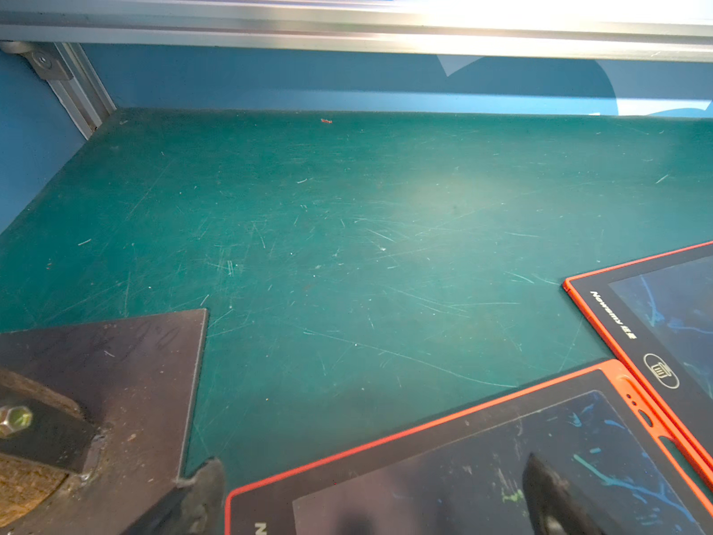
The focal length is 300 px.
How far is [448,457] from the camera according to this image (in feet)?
0.450

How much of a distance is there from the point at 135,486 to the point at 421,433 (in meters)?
0.135

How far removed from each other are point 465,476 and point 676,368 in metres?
0.148

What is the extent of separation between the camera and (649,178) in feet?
0.934

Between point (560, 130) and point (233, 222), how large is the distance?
1.191 ft

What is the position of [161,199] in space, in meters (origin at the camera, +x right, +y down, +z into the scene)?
(-0.163, -0.052, 0.267)

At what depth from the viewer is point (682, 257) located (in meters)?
0.218

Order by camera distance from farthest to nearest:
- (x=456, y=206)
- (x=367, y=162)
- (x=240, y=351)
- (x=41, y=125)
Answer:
(x=41, y=125), (x=367, y=162), (x=456, y=206), (x=240, y=351)

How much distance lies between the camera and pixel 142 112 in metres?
0.369

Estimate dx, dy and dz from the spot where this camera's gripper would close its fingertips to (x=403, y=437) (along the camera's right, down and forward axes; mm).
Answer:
(18, 23, 53)

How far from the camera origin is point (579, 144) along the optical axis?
322 mm

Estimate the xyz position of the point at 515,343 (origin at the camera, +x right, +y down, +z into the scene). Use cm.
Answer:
(9.8, 4.5, 17.6)

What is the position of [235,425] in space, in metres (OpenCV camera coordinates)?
(-0.062, 0.076, 0.152)

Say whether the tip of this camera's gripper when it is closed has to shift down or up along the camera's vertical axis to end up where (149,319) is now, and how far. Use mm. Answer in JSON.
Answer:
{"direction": "up", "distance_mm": 26}

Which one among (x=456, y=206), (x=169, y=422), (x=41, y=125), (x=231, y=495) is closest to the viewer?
(x=231, y=495)

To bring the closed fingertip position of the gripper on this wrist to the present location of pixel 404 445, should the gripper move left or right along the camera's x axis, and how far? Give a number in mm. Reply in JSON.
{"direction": "right", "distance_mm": 19}

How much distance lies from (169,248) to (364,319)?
15.6cm

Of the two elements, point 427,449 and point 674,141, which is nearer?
point 427,449

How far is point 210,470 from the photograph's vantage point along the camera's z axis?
8.8 centimetres

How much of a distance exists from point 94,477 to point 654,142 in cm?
54.1

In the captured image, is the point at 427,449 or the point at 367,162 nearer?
the point at 427,449

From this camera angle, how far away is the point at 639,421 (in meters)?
0.145

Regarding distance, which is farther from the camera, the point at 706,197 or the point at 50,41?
the point at 50,41

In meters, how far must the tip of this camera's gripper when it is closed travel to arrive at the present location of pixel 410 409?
0.069

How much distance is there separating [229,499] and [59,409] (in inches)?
3.34

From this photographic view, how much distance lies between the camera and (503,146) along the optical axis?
12.62 inches

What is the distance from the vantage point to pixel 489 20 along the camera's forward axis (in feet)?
0.985
